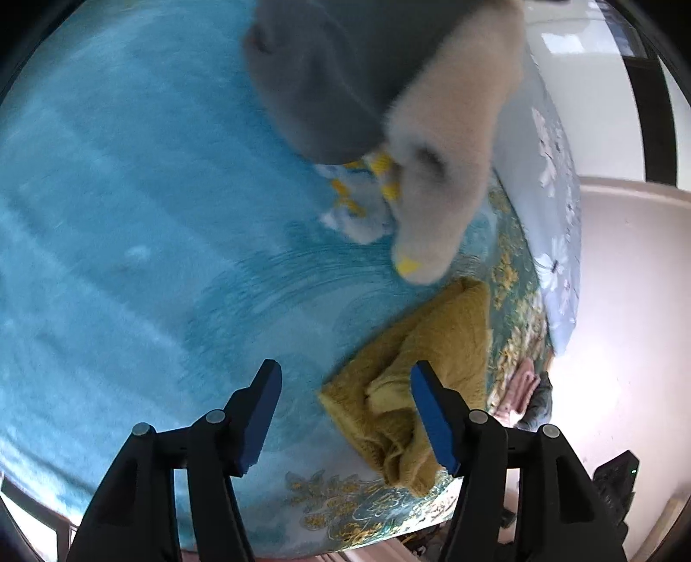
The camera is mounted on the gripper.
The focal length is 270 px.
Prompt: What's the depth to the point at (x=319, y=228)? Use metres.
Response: Approximately 0.229 metres

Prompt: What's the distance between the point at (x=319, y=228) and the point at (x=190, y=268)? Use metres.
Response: Approximately 0.115 metres

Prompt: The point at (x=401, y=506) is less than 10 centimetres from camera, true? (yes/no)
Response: No

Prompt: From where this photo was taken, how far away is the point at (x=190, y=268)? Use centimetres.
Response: Approximately 17.6 centimetres

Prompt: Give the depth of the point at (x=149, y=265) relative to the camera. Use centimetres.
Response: Approximately 15.6 centimetres

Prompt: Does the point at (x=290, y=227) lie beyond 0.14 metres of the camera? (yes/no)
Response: Yes

